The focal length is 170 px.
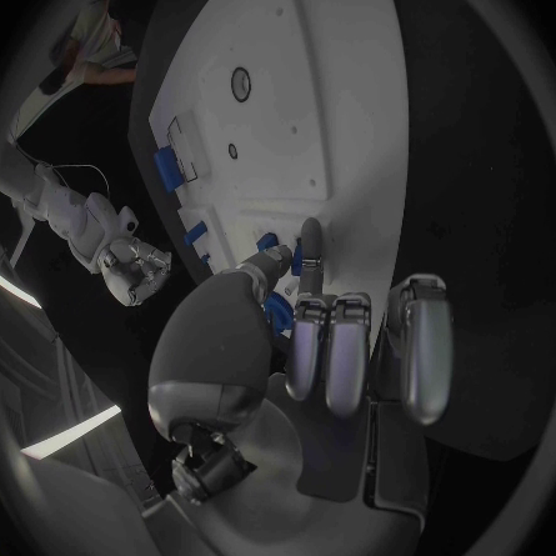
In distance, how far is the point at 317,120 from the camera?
3.22 inches

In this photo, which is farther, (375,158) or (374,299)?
(374,299)

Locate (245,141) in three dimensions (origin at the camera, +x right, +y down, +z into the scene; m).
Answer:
(-0.027, -0.090, 0.122)

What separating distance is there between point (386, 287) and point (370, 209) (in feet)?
0.182

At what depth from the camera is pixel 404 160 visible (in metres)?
0.069

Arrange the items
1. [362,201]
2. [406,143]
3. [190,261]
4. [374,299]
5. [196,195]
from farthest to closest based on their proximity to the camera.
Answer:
1. [190,261]
2. [196,195]
3. [374,299]
4. [362,201]
5. [406,143]

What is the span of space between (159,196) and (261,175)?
47.0 cm

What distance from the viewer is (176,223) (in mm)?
421

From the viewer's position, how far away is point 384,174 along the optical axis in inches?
3.19

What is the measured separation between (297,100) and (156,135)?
1.021 ft

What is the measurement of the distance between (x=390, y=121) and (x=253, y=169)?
0.109 metres

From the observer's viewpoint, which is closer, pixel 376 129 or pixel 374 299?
pixel 376 129

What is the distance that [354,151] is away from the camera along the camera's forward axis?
0.085 meters

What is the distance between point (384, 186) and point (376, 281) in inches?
2.51

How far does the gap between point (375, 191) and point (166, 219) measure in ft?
1.938

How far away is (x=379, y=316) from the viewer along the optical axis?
141 mm

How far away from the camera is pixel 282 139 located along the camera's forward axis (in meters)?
0.102

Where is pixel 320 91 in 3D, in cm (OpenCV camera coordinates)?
(2.5, -8.8, 7.5)

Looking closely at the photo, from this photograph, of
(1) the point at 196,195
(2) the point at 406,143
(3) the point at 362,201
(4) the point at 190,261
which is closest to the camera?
(2) the point at 406,143

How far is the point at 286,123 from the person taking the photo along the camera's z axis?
9.4cm

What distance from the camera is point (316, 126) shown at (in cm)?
8.4

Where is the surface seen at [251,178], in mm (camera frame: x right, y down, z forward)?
(-24, -72, 142)
